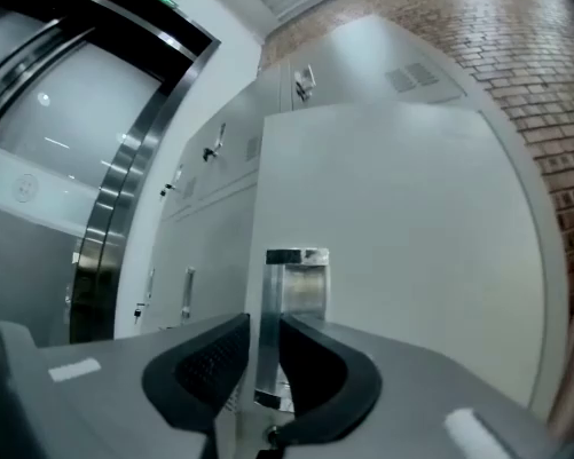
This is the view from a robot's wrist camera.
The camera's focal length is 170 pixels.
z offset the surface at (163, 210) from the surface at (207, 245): 9 in
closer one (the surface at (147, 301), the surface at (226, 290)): The surface at (226, 290)
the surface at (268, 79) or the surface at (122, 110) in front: The surface at (268, 79)
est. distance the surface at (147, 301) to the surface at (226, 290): 17 in
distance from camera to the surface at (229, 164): 14 in
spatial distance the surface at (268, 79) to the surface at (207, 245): 18 in
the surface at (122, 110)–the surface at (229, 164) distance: 37 in
